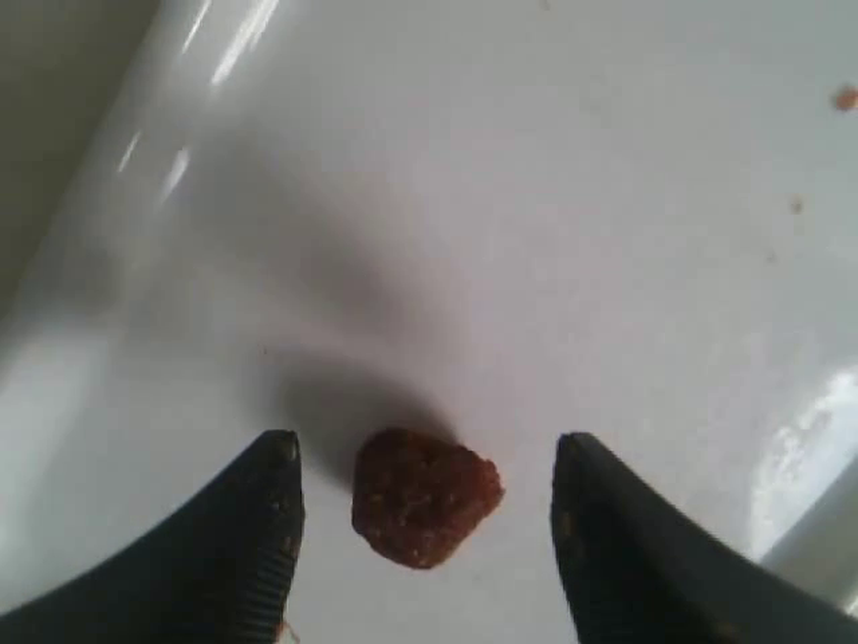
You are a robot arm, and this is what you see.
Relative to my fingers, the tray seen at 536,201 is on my right.
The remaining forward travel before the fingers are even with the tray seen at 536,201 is 3.6 cm.
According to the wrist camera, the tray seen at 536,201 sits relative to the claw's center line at 4.4 cm up.
